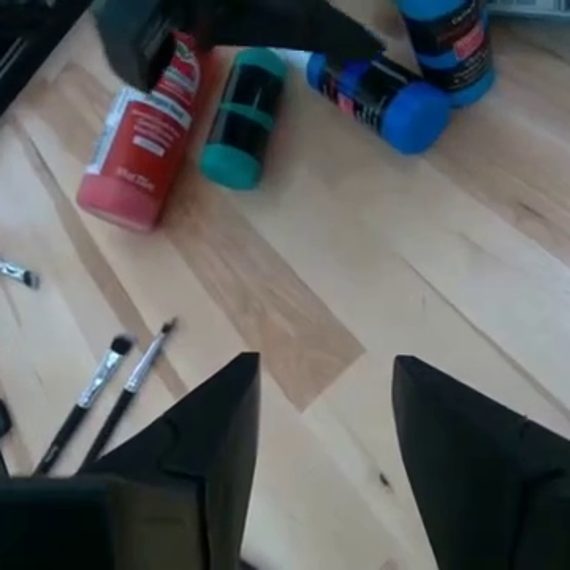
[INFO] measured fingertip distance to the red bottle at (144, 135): 24.1 cm.
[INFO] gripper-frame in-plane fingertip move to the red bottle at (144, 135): 9.1 cm to the left; 3.3 cm up.
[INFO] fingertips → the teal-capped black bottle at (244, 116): 21.4 cm.
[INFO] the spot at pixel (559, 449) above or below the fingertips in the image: Below.
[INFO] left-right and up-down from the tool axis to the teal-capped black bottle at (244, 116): 3.1 cm to the left; 4.4 cm up.
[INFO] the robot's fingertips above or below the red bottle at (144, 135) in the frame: Below.
